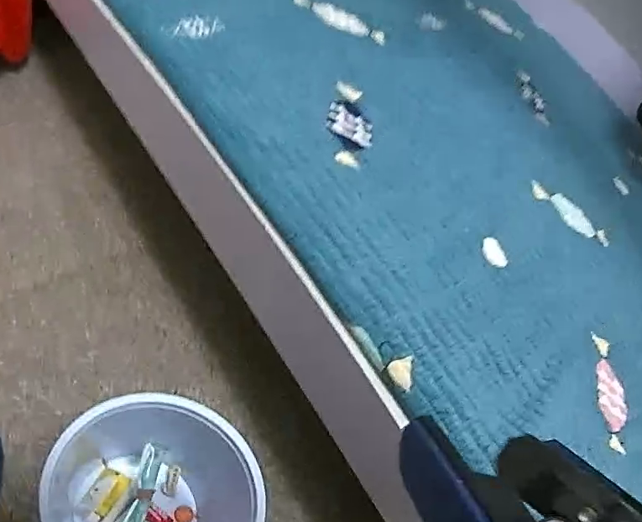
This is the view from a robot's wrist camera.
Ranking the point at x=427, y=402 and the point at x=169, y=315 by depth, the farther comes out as the point at x=169, y=315.
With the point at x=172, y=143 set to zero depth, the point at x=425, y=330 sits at -0.12 m.
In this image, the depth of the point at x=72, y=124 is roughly 1.02 m.
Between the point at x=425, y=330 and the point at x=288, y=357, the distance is 0.18 m.
